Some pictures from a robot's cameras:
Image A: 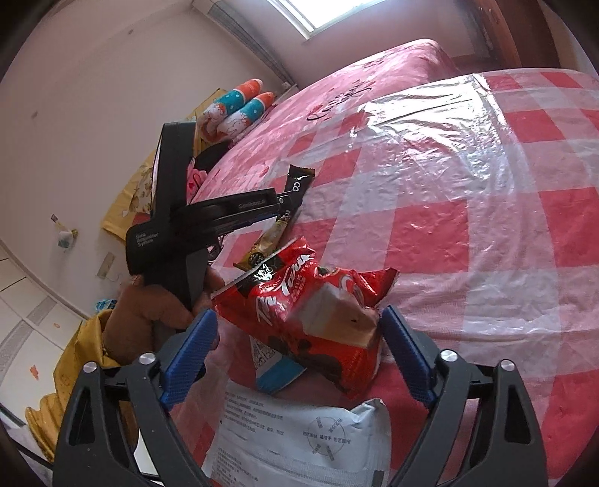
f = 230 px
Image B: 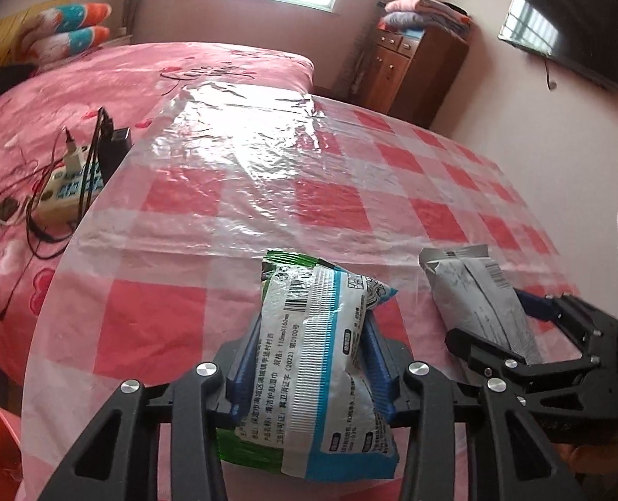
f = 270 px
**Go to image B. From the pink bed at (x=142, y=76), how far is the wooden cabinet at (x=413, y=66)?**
135.6 cm

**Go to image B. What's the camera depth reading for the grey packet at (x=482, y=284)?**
14.8 cm

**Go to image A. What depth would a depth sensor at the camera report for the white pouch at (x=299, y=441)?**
8.4 cm

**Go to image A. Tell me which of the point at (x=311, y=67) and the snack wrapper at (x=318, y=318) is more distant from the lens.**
the point at (x=311, y=67)

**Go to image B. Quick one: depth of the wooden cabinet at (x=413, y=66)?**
117.8 cm

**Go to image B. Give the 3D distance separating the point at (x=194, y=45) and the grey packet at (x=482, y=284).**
170.0 cm

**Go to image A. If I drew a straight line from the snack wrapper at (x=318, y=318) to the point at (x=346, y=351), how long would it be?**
2.1 cm

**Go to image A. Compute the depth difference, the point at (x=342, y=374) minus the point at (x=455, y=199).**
-3.5 cm

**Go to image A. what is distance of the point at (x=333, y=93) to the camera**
87.7 cm

